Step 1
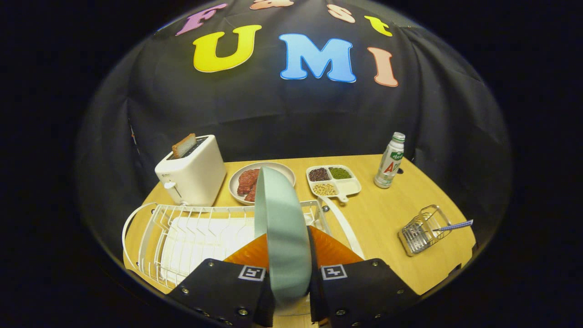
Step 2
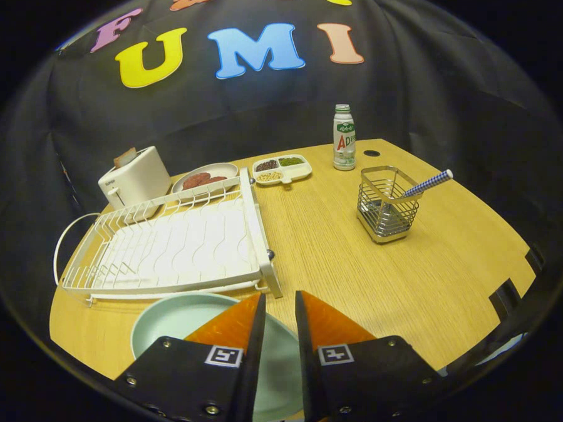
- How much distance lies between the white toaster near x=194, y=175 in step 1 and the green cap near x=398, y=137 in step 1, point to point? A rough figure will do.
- 509 millimetres
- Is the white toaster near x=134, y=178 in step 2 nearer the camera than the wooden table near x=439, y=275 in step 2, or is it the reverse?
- the wooden table
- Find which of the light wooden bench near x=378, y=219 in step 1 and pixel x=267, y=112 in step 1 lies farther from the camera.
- pixel x=267, y=112 in step 1
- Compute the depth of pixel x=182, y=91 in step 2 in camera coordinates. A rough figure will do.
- 557 millimetres
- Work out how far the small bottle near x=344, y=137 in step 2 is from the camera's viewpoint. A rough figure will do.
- 443 millimetres
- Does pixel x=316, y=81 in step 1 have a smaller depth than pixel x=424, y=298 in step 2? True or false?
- false
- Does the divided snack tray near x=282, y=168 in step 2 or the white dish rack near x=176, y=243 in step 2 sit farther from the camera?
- the divided snack tray
